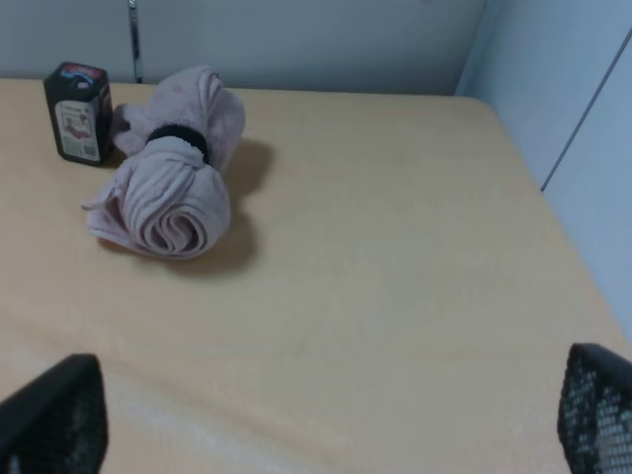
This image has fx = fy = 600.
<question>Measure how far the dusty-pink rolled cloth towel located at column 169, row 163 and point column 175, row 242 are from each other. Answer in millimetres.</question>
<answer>Approx. 60 millimeters</answer>
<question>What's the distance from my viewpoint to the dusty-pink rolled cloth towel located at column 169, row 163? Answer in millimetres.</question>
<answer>Approx. 444 millimeters</answer>
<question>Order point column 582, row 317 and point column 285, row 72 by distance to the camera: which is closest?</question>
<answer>Point column 582, row 317</answer>
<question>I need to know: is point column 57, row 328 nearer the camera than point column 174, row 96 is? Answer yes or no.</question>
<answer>Yes</answer>
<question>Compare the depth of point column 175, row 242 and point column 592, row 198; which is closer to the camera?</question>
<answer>Point column 175, row 242</answer>
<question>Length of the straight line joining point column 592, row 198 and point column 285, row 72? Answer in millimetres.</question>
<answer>Approx. 366 millimeters</answer>
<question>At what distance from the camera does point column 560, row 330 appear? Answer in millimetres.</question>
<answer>Approx. 497 millimeters</answer>
